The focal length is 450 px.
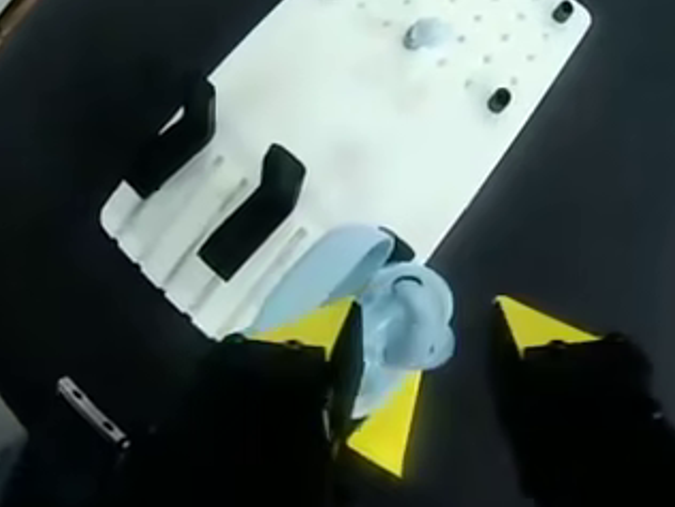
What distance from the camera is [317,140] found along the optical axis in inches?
9.21

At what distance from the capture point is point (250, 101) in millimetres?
237

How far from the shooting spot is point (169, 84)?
0.245 metres

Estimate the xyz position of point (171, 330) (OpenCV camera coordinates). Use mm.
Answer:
(-93, 47, 241)

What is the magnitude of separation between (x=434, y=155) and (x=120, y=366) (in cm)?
22.1

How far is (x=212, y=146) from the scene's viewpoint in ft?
0.778

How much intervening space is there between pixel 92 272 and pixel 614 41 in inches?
14.20

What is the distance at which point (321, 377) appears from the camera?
8.8cm

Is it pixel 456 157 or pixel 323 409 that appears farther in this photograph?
pixel 456 157

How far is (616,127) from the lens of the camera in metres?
0.229

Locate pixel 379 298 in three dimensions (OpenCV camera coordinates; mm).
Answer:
(11, 12, 122)

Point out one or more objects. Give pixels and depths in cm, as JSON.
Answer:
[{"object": "open earbud case", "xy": [391, 313], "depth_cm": 12.2}]

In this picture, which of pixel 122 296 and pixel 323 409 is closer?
pixel 323 409

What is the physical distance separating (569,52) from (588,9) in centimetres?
4.3

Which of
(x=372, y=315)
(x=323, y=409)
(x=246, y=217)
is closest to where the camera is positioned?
(x=323, y=409)

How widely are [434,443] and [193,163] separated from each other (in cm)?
19.9

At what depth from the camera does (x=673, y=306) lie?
0.738 ft

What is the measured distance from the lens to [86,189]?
247 mm
